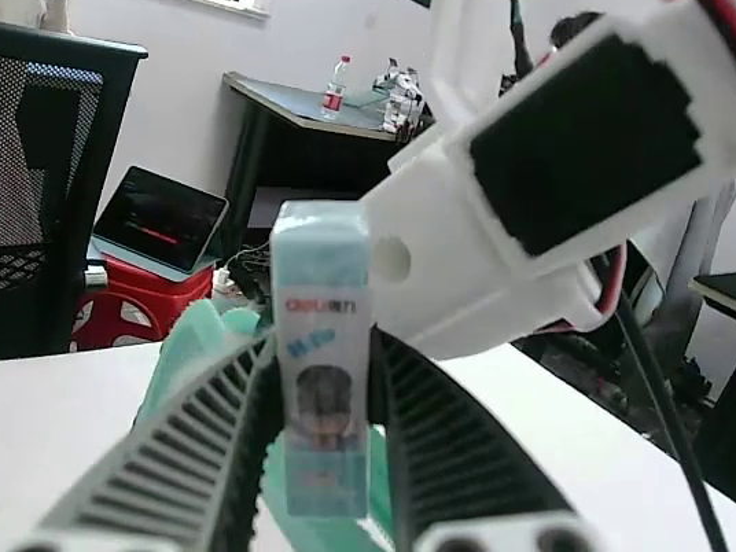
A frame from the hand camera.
(1) Tell me how wide the pale-blue stationery block @ (323, 291) is. (in inches) Just the number.
Solution: 0.7
(2) Give an estimate of the overall length of the pale-blue stationery block @ (323, 291). (in inches) Just the number.
Solution: 2.6
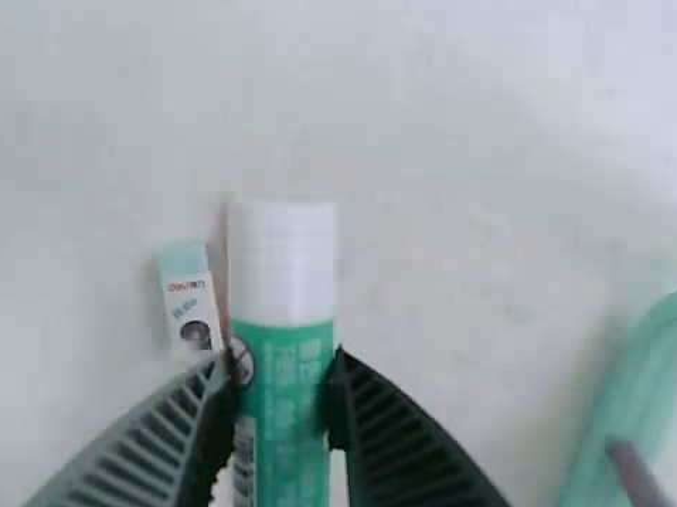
(3) Give an estimate of the overall length of the small eraser @ (183, 295). (in inches) Just the number.
Solution: 1.4
